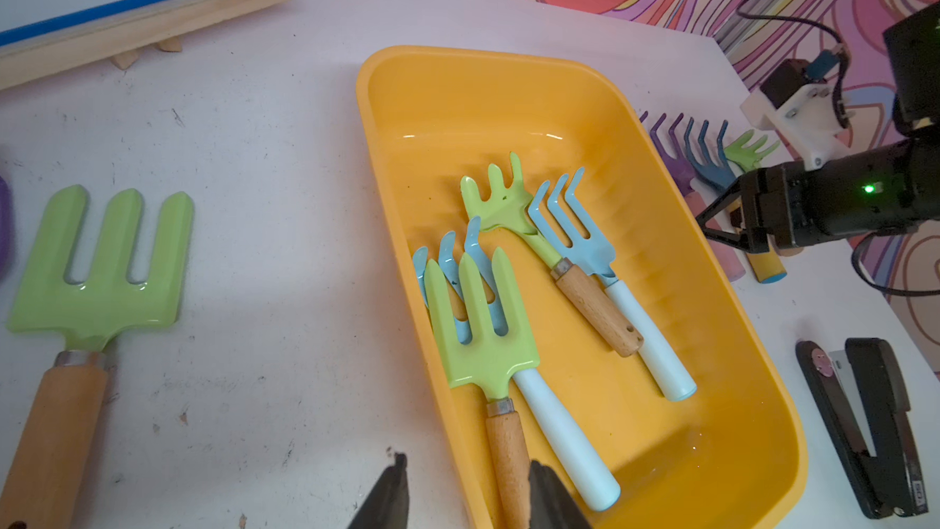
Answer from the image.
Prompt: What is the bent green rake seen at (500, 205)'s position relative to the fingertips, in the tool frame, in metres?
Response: 0.030 metres to the right, 0.009 metres up, 0.239 metres forward

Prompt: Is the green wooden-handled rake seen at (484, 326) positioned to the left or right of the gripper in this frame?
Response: right

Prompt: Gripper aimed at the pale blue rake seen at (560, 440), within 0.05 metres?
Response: no

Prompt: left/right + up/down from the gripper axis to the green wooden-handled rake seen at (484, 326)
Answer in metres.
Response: 0.013 metres to the right, 0.048 metres down

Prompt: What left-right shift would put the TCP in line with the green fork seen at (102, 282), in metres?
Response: 0.204 metres to the left

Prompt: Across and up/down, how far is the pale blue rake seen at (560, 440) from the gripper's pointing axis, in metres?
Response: 0.064 metres to the right, 0.106 metres down

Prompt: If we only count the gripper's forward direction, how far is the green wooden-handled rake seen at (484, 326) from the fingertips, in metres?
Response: approximately 0.148 metres

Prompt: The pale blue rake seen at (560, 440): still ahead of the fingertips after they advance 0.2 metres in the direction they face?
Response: no

